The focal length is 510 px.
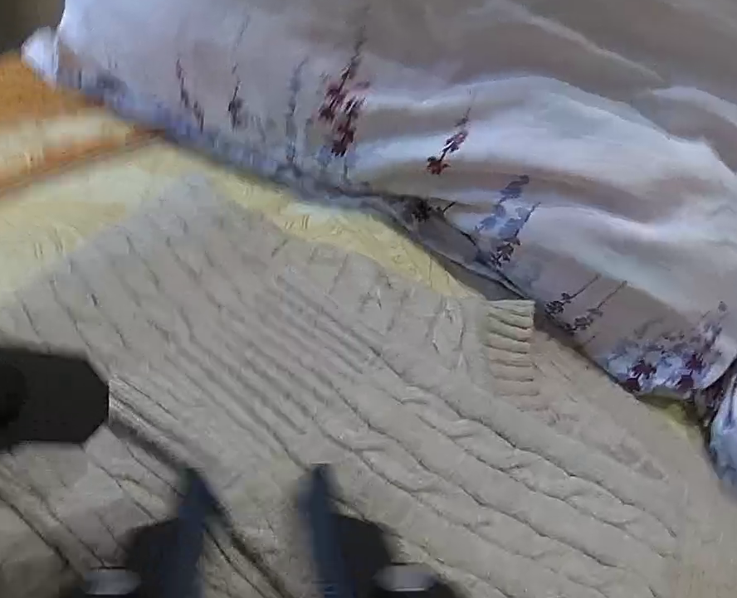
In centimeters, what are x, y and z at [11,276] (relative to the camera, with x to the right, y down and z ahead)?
(-14.9, -1.3, 17.8)

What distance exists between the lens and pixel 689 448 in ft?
0.670

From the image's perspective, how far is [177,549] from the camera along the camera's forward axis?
80 millimetres

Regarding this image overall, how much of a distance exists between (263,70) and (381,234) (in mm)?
101

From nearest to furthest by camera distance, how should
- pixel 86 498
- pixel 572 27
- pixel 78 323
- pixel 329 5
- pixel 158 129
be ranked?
1. pixel 86 498
2. pixel 78 323
3. pixel 572 27
4. pixel 329 5
5. pixel 158 129

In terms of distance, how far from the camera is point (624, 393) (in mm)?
218

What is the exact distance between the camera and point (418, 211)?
261 millimetres

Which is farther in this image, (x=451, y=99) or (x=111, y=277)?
(x=451, y=99)

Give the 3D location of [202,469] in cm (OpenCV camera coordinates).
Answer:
(-4.4, 4.6, 12.8)

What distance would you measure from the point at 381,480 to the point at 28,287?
13.9 centimetres

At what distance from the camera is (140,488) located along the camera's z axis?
0.123m

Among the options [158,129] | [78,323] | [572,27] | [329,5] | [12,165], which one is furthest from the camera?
[158,129]

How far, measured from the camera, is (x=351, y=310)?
0.197 meters

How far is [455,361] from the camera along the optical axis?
0.647 feet

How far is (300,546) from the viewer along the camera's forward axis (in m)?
0.120

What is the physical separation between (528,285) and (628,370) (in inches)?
2.54

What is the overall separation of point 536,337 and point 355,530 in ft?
0.505

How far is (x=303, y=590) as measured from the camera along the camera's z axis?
11.3 cm

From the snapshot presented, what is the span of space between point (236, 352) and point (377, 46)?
0.153 meters

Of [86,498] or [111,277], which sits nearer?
[86,498]

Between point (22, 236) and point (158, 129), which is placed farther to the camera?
point (158, 129)

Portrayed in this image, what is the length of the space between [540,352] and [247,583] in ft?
0.518

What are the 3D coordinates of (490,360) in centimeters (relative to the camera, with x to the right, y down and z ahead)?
(5.0, 2.4, 20.3)
